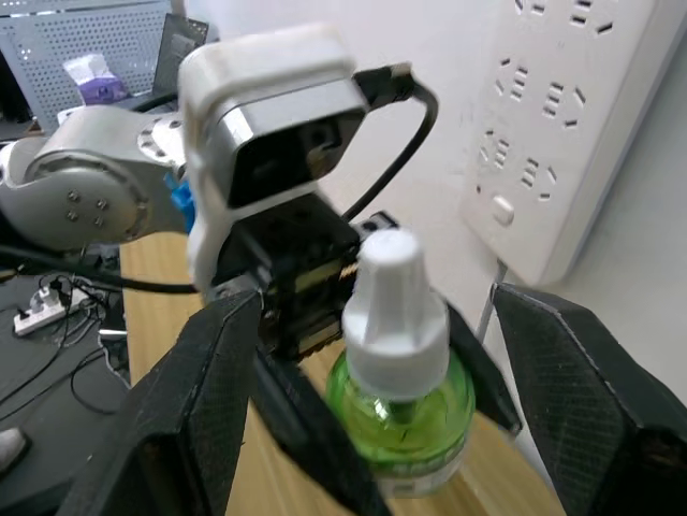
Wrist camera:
Query: Do you know how wide the small white cap is, in cm?
Result: 2.8
Query: In three-dimensional space, how far apart are the bottle at (399, 392) and the small white cap at (394, 319), in cm?
Result: 2.4
